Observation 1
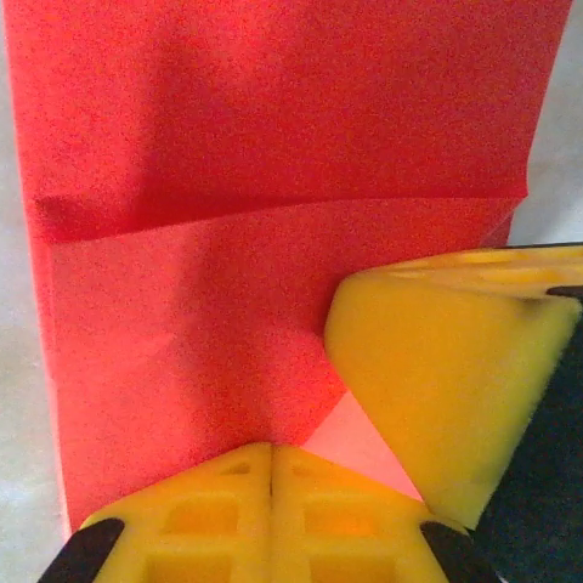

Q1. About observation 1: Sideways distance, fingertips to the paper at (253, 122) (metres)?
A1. 0.003 meters left

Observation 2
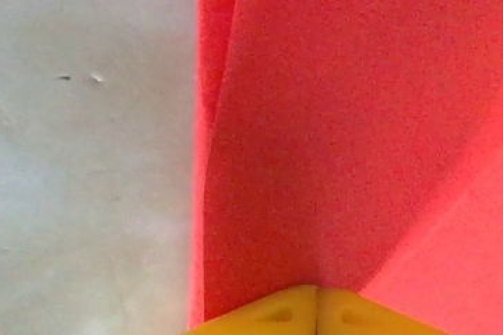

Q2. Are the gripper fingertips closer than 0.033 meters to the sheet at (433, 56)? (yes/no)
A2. no

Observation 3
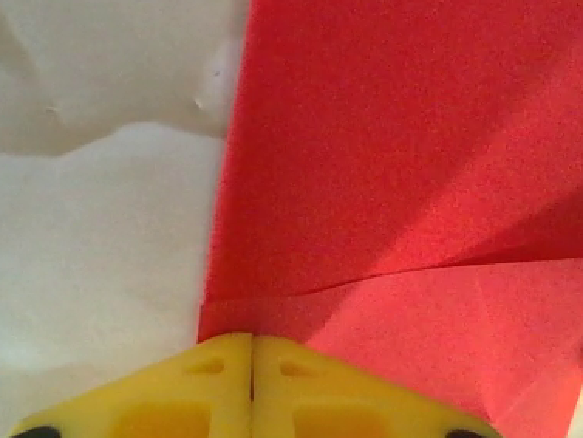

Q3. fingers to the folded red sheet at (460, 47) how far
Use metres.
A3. 0.059 meters

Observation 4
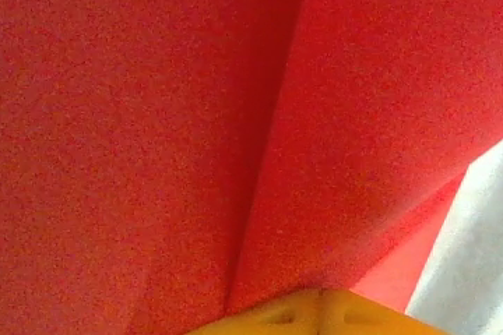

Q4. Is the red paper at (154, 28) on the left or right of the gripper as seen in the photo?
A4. left

